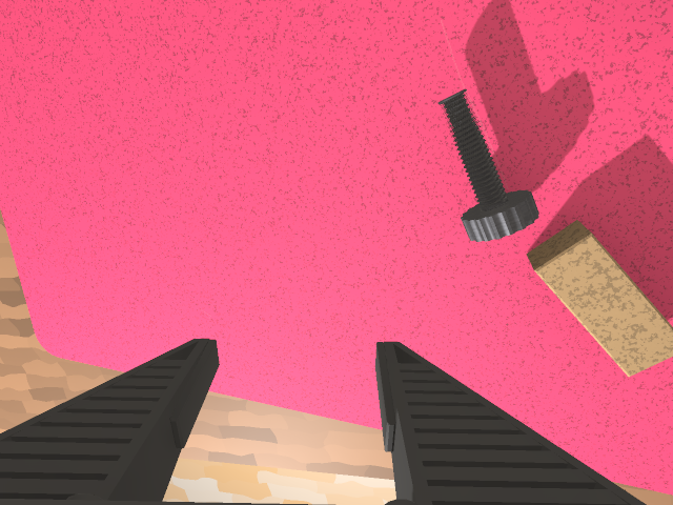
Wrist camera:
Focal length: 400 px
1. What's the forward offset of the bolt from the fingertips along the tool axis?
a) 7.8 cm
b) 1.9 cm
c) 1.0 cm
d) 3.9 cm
a) 7.8 cm
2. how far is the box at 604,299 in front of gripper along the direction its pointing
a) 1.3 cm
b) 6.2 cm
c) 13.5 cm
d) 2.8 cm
b) 6.2 cm
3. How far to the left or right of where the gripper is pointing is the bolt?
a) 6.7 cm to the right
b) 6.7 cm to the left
a) 6.7 cm to the right
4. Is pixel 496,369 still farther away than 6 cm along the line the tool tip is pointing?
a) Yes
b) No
a) Yes
